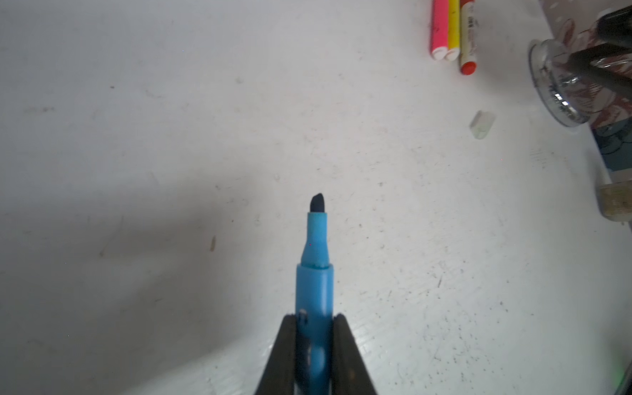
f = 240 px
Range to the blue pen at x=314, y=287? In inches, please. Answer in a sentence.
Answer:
The camera sees the blue pen at x=314, y=287 at a depth of 3.4 inches.
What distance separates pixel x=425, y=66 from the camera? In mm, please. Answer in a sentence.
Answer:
The z-distance from the camera to pixel x=425, y=66 is 267 millimeters.
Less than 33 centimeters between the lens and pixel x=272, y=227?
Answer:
yes
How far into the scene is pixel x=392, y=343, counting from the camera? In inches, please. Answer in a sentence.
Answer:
The camera is separated from pixel x=392, y=343 by 7.2 inches.
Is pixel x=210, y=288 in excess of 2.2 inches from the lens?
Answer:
yes
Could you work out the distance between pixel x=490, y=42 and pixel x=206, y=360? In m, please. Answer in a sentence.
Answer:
The actual distance between pixel x=490, y=42 and pixel x=206, y=360 is close to 0.485 meters.
